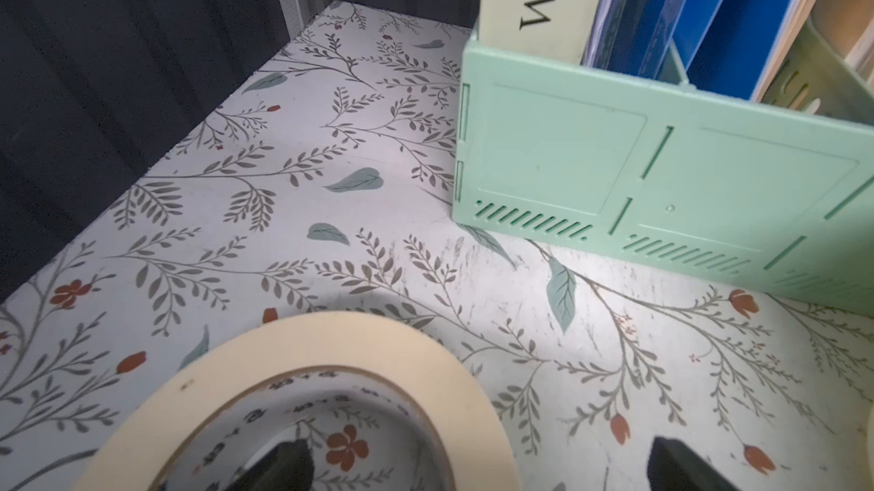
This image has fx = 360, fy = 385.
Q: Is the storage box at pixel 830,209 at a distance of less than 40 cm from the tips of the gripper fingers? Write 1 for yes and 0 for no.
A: 1
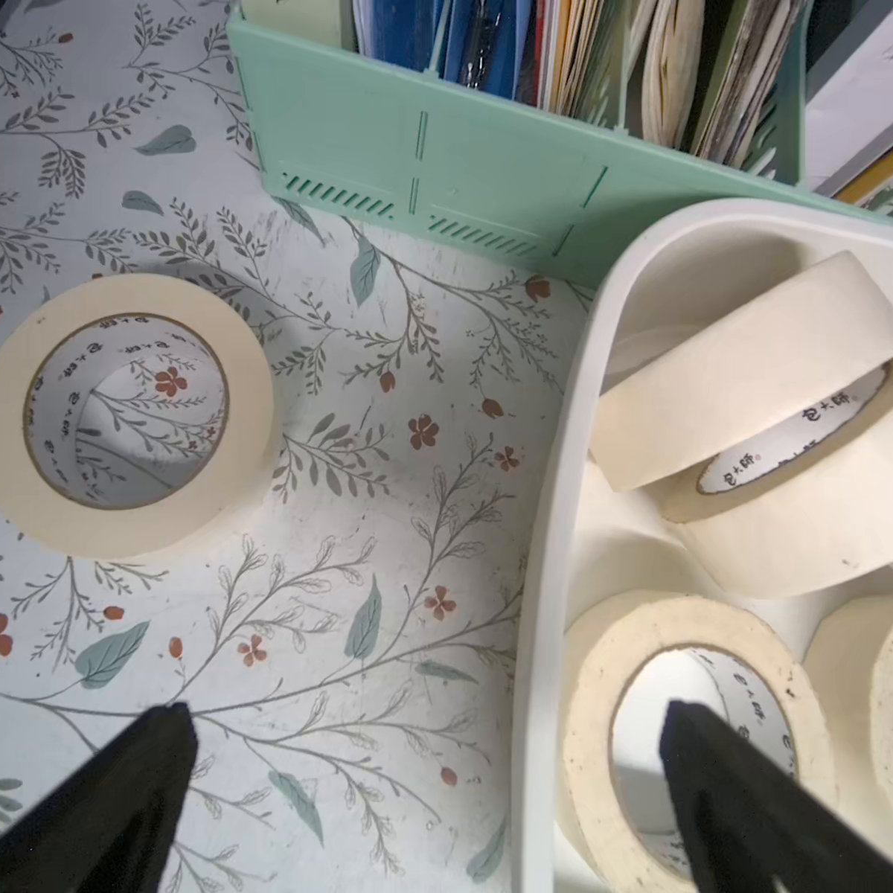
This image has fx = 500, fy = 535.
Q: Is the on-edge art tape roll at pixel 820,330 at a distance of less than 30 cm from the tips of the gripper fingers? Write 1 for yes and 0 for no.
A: 1
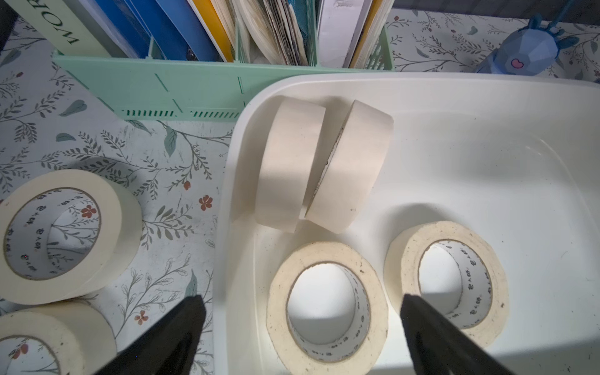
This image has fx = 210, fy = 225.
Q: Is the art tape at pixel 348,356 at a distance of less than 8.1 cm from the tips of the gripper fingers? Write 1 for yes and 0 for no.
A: 0
